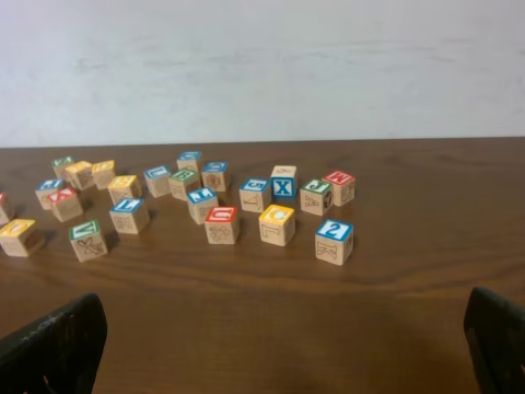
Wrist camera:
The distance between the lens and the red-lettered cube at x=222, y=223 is 37.4 centimeters.
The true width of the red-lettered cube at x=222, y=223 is 3.5 centimeters.
